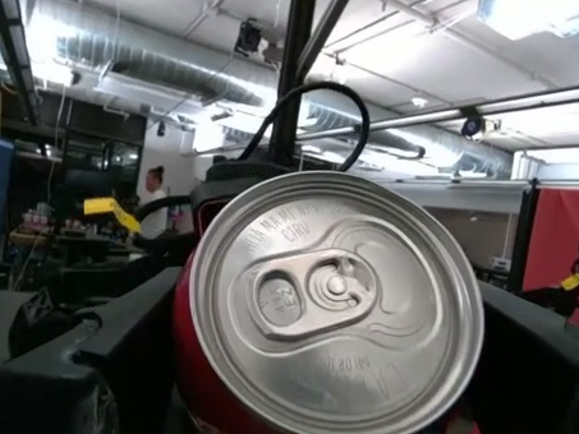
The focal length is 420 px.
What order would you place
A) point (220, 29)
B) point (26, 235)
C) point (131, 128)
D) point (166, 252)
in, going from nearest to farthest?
point (166, 252)
point (26, 235)
point (220, 29)
point (131, 128)

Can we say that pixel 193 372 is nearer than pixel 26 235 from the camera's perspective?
Yes

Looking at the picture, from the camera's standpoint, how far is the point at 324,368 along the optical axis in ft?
0.21

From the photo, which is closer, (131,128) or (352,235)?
(352,235)

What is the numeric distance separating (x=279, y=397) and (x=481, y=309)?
3.9 cm

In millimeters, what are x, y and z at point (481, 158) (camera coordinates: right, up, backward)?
(2438, 739, -5377)

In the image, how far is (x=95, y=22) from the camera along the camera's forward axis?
379.7 centimetres

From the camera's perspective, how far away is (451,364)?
6.8 cm

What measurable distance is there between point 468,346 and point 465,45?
168.36 inches

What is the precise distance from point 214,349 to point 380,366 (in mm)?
27

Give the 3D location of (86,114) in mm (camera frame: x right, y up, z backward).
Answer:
(-2431, 1229, -4843)

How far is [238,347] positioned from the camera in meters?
0.07

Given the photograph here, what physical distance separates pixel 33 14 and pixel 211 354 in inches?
179.90

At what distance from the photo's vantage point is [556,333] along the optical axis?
0.242 ft

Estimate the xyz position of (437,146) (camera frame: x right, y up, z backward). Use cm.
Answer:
(185.1, 88.7, -527.3)

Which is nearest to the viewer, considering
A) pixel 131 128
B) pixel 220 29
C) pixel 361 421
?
pixel 361 421

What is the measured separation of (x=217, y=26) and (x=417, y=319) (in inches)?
169.02

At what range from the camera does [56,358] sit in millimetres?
61

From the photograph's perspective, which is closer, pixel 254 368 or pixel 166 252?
pixel 254 368

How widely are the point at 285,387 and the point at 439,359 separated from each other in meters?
0.03

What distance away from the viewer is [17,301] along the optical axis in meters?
1.33

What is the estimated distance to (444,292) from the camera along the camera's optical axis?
7.4 centimetres

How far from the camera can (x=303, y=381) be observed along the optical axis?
64 millimetres
